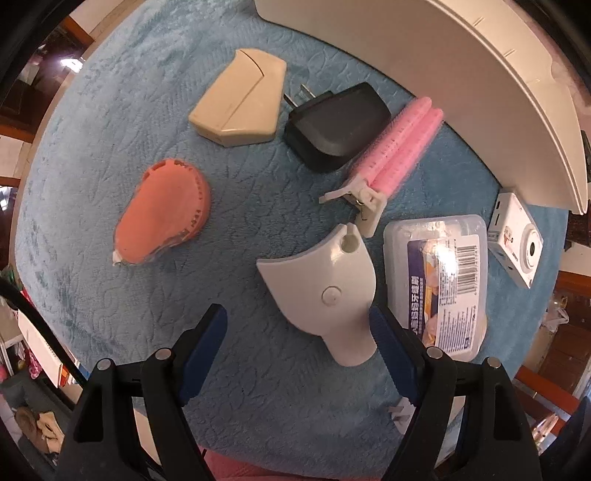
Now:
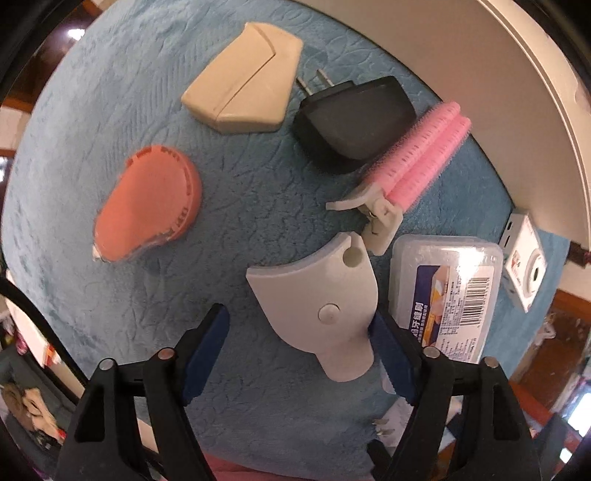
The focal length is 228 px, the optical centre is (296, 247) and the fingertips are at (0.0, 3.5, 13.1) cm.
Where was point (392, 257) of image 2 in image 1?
[384, 241]
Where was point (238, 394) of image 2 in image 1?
[253, 387]
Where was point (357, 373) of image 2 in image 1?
[364, 357]
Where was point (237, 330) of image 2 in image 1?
[247, 322]
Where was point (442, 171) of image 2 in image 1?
[420, 160]
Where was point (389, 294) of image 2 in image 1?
[386, 277]
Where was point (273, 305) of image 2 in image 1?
[281, 290]
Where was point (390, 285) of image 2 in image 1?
[385, 267]
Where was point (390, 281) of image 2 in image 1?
[385, 263]
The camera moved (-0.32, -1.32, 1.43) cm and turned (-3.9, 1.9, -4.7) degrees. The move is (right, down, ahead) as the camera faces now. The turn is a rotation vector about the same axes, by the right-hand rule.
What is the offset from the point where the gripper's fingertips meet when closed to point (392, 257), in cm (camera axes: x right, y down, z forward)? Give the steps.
Match in image 1: (384, 241)
Lens distortion: small
Corrected for the turn = (384, 241) rotated by (3.9, -1.9, 4.7) degrees = (377, 232)
Shift in y = 232 − 257 = -25 px
Pixels from centre = 232 − 247 = -15 px
Depth = (focal length × move down − pixels from centre × move ahead) ÷ shift = (228 × (-1.32) − (-15) × 1.43) ÷ (-25) = (-300.96 − (-21.45)) ÷ (-25) = -279.51 ÷ (-25) = 11.2 cm
Right of the camera ≈ 5.0 cm
Down from the camera ≈ 0.5 cm
From the fingertips = (right, down, depth) − fingertips = (5.0, 0.5, 11.2) − (0.0, 3.5, 13.1) = (5.0, -3.0, -1.9) cm
Between the fingers? no
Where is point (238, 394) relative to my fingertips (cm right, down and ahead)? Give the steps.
Match in image 1: (253, 387)
Lens distortion: too large to triangulate
Estimated depth ≈ 12.5 cm
Right of the camera ≈ -3.9 cm
Down from the camera ≈ 9.8 cm
From the fingertips = (right, down, depth) − fingertips = (-3.9, 9.8, 12.5) − (0.0, 3.5, 13.1) = (-3.9, 6.3, -0.6) cm
Between the fingers? no
